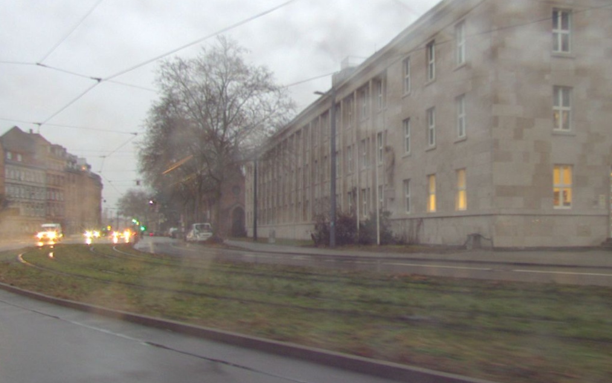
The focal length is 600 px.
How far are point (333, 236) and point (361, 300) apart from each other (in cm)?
2155

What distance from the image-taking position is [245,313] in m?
9.81

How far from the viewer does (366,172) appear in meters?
43.0

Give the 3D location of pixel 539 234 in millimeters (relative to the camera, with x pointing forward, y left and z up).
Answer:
(26591, -10502, -1883)

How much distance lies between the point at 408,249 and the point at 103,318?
21.7 m

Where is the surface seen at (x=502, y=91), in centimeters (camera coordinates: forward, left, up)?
(2662, -874, 428)

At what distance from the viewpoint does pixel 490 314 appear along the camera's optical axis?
9.62 meters

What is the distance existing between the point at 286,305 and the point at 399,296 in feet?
8.09

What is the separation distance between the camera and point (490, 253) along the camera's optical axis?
26236mm

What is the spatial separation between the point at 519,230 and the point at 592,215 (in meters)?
3.89

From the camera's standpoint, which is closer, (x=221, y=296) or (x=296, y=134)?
(x=221, y=296)

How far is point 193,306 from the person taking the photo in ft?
35.9

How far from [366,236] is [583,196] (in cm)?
1160

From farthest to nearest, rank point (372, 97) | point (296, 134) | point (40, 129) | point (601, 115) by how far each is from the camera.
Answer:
point (296, 134) → point (372, 97) → point (601, 115) → point (40, 129)

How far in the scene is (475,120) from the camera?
27872 millimetres

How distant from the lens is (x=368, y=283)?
49.7 feet

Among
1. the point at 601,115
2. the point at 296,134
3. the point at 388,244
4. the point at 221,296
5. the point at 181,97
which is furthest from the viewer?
the point at 296,134

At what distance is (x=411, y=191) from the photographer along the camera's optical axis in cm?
3469

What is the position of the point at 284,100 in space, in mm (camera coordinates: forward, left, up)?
(54022, 1892, 7825)

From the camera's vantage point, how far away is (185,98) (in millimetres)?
48556

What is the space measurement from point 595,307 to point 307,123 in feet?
162

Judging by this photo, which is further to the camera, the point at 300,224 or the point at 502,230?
the point at 300,224

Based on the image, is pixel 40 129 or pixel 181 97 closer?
pixel 40 129
